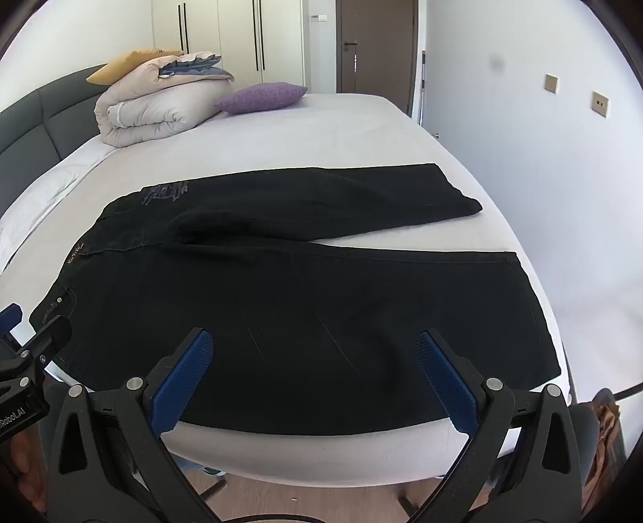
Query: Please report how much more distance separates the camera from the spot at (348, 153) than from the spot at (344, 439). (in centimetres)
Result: 42.0 centimeters.
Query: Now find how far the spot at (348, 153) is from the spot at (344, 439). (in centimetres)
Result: 61.6 centimeters.
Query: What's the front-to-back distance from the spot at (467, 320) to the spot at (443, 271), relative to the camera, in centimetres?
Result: 4.8 centimeters.
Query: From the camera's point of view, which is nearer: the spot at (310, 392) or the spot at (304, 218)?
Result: The spot at (310, 392).
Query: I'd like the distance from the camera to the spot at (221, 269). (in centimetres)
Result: 30.7 centimeters.
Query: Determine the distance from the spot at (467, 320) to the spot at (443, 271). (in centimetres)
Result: 7.5 centimeters.
